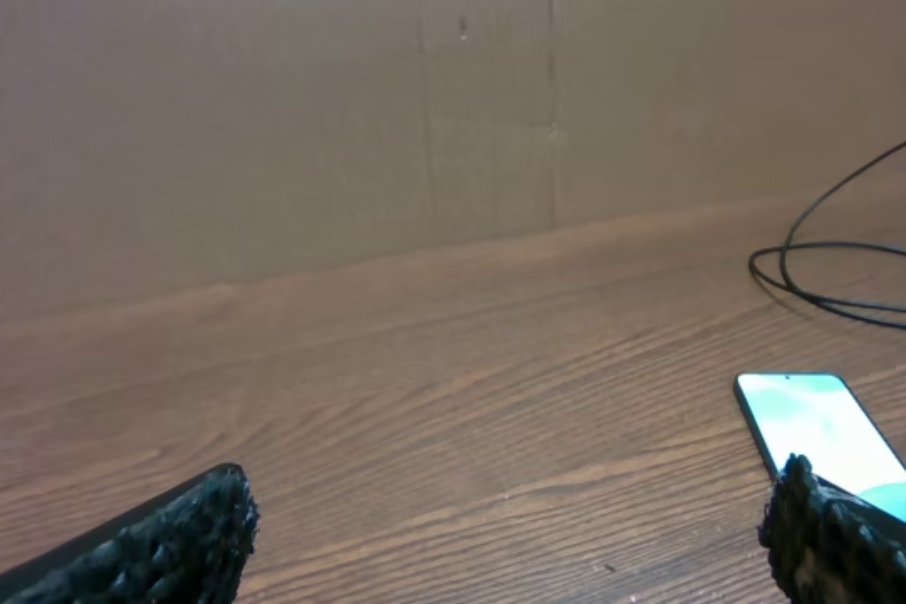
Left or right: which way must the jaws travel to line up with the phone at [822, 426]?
right

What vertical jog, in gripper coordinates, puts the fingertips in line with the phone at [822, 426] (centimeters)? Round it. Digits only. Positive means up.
-15

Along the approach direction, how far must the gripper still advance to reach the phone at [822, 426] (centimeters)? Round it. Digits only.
20

